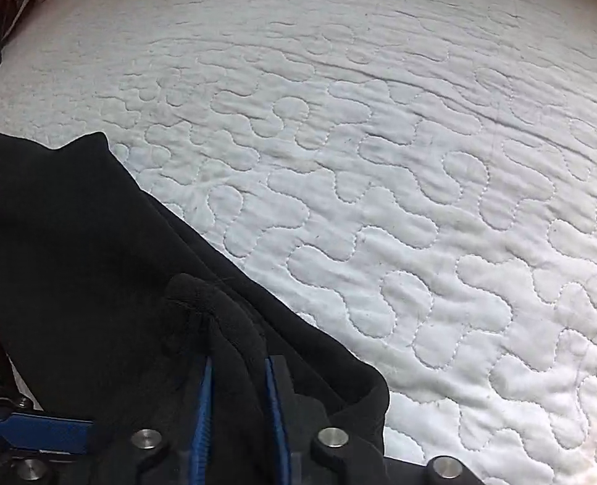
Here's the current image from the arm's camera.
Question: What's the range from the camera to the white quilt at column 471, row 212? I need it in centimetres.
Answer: I'd estimate 15.4 cm.

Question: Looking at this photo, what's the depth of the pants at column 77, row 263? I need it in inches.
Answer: Approximately 7.2 in.

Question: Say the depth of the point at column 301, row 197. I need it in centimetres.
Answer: That's 17.9 cm.

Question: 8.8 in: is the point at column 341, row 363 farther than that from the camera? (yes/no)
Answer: No.

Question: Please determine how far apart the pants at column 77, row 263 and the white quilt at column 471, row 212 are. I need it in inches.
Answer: It's about 7.9 in.

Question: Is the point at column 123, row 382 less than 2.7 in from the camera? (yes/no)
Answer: No.

